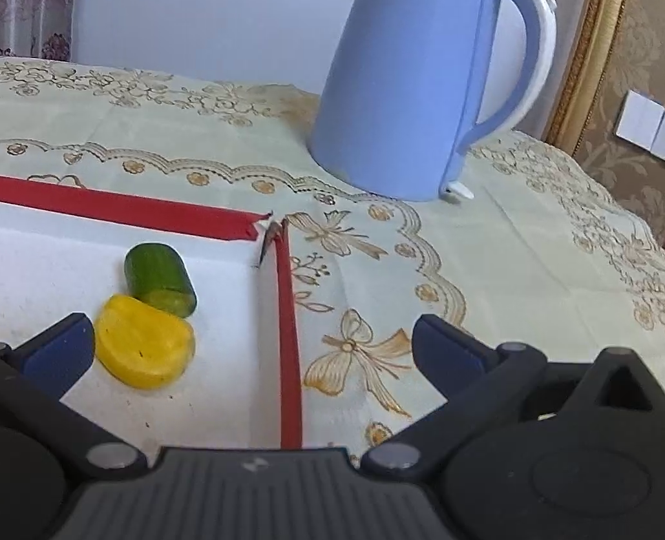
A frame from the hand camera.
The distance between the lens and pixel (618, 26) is 67.5 cm.
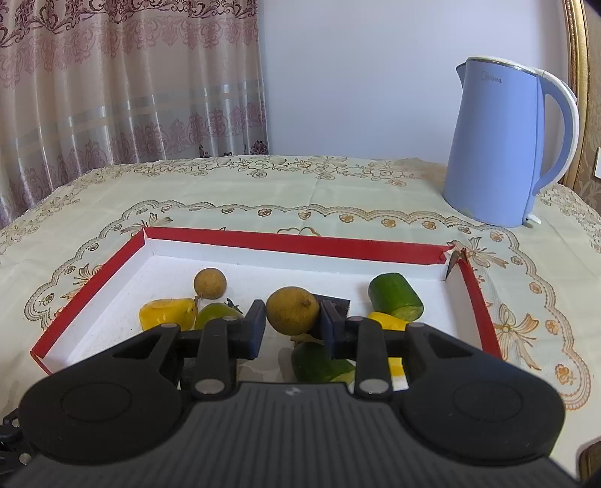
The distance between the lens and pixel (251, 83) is 116.9 cm.
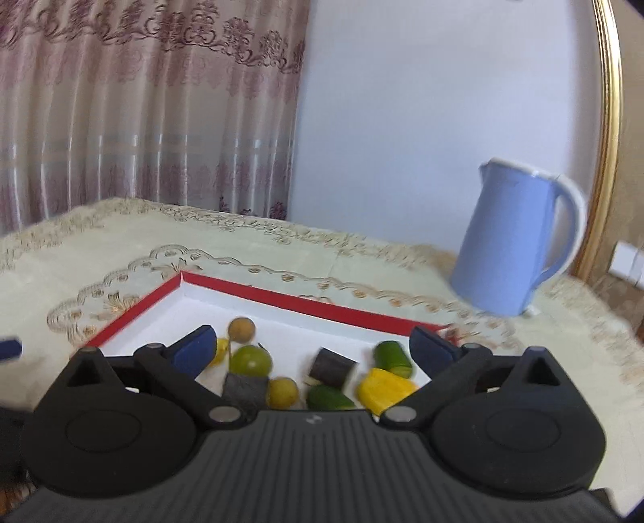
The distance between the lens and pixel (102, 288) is 33.1 cm.
